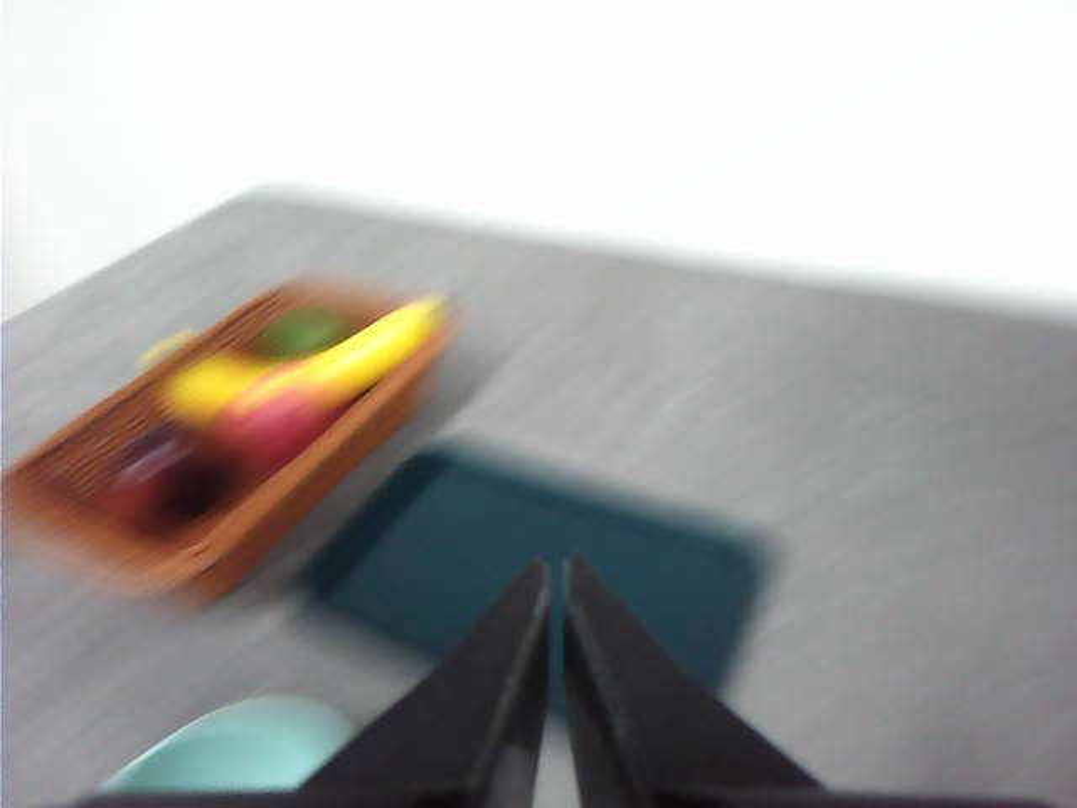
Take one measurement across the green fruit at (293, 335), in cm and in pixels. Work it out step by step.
Real size ~ 7.9 cm
Edges: (257, 350), (340, 317)
Size in the image = sqrt((340 - 257)**2 + (350 - 317)**2) = 89 px
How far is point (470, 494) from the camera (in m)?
0.530
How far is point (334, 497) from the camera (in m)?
0.541
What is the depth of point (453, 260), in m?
0.815
